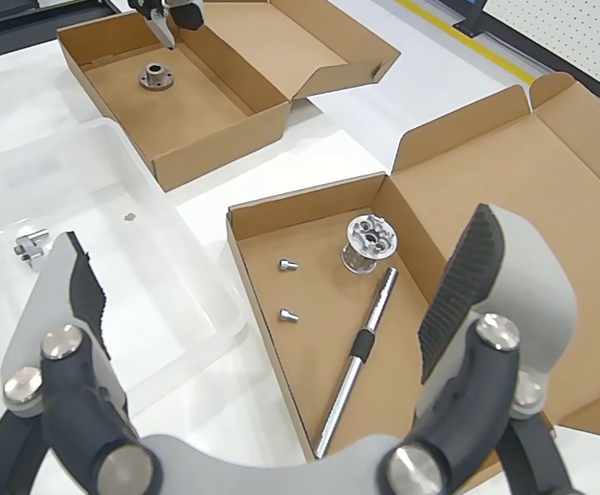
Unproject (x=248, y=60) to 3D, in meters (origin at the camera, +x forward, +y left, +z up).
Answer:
(0.558, 0.080, 0.279)

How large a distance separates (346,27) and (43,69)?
1.666 ft

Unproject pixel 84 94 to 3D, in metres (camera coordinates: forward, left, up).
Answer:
(0.547, 0.329, 0.225)

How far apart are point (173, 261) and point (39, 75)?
0.399 m

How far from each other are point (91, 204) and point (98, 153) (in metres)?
0.062

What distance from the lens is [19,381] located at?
0.079m

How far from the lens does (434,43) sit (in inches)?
68.63

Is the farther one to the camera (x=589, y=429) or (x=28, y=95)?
(x=28, y=95)

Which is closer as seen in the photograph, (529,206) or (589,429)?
(589,429)

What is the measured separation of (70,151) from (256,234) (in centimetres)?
23.7

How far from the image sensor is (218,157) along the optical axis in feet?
1.675

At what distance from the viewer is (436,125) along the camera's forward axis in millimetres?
450

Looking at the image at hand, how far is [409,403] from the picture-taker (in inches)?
16.26

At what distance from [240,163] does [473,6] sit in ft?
6.200

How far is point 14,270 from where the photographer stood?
0.410 m

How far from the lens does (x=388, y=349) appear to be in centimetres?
43.7

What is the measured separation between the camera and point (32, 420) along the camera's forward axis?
0.264ft

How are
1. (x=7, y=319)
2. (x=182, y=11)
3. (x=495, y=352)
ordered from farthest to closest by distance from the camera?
1. (x=182, y=11)
2. (x=7, y=319)
3. (x=495, y=352)

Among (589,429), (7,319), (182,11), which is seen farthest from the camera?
(182,11)

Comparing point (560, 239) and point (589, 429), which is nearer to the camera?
point (589, 429)

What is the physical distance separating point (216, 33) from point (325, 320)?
0.473m

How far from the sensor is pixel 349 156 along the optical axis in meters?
0.572

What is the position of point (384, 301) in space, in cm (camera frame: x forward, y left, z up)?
(44.8, -9.2, -6.3)
